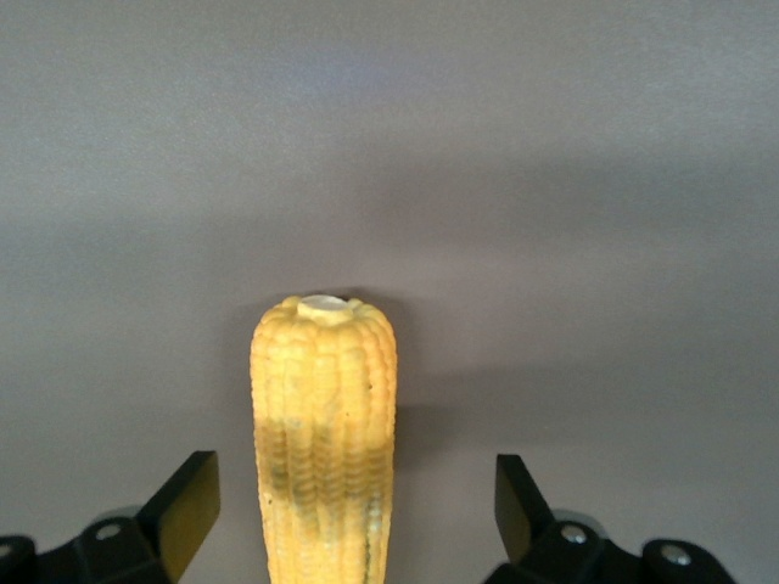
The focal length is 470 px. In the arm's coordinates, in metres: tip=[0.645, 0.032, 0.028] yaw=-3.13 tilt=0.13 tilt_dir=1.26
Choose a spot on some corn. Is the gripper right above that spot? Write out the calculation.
Corn: at (324, 413)
Going straight down, the gripper lands at: (361, 465)
Gap right in the image ≈ -0.009 m
Gap up in the image ≈ 0.028 m
Image right, in the arm's axes = (cos(yaw), sin(yaw)) = (cos(-3.13), sin(-3.13)) = (-1.000, -0.012)
Image up, in the arm's axes = (-sin(yaw), cos(yaw)) = (0.012, -1.000)
Move = gap right · image right + gap up · image up = -0.009 · (-1.000, -0.012) + 0.028 · (0.012, -1.000) = (0.009, -0.028) m
Goal = tip + move = (0.645, 0.032) + (0.009, -0.028) = (0.654, 0.004) m
Distance to move = √(0.009² + (-0.028)²) = 0.029 m
Lined up (within 0.02 m)? 0.029 ≥ 0.02, so no
